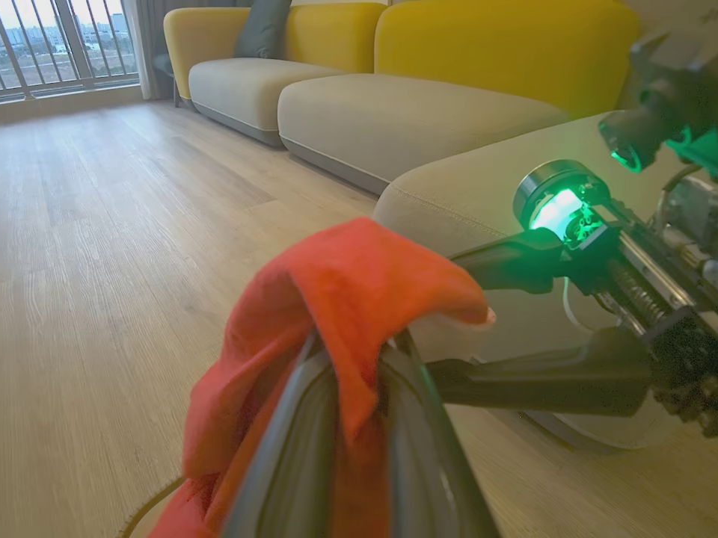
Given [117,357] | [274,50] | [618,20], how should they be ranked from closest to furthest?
[117,357], [618,20], [274,50]

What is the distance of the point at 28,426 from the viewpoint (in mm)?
676

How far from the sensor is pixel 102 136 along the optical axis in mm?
2273

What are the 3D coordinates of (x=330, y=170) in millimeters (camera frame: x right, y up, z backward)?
(-125, 430, -1584)

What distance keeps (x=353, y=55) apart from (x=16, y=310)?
72.37 inches

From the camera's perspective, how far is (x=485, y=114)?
3.576 ft

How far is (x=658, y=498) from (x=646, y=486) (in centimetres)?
2.1

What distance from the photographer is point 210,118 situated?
98.48 inches

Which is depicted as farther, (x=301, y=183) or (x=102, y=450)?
(x=301, y=183)

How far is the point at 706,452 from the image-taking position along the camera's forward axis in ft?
1.942

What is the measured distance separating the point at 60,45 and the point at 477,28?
3.506 metres

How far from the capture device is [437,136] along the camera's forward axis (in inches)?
41.91

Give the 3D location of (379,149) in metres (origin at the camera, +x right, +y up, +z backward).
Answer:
(0.070, 0.421, -1.264)

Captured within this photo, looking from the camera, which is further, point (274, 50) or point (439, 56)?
point (274, 50)

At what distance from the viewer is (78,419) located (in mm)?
688

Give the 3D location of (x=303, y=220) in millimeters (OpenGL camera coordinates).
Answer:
(-202, 177, -1317)

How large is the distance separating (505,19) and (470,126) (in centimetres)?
66.5

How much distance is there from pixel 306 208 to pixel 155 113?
217.8cm

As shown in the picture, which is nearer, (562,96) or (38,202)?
(562,96)

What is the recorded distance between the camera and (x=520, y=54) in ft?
4.354

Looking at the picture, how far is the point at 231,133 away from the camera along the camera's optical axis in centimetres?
227.0

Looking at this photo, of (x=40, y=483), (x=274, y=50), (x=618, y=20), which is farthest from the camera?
(x=274, y=50)

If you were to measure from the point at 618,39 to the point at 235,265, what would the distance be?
149.4 centimetres
